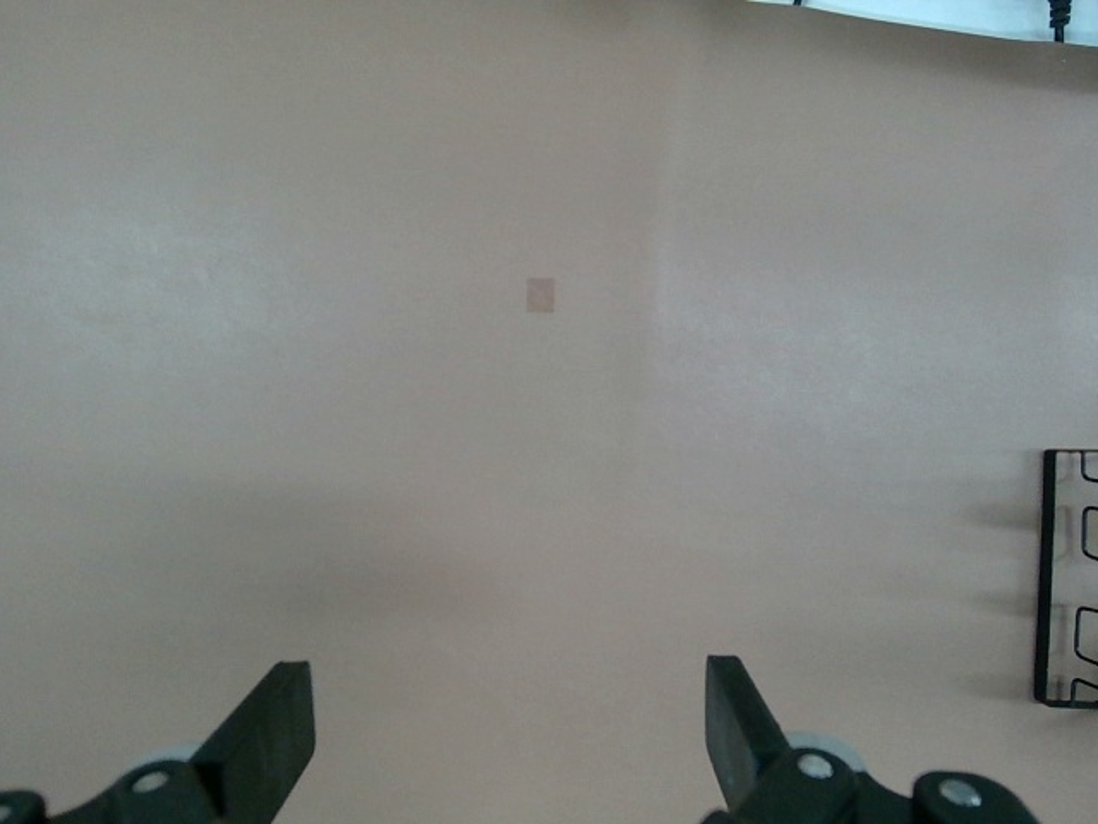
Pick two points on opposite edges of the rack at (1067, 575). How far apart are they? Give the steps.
Actual size ≈ 22.5 cm
Opposite edges: (1065, 450), (1065, 708)
Size in the image = 708 − 450 = 258 px
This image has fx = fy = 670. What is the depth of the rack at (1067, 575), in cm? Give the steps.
Distance = focal length × actual size / size in the image = 670 × 22.5 / 258 = 58.4 cm
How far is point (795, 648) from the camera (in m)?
0.584
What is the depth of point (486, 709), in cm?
58.1
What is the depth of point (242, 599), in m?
0.579
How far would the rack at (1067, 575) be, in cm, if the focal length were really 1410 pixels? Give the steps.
Distance = focal length × actual size / size in the image = 1410 × 22.5 / 258 = 123.0 cm
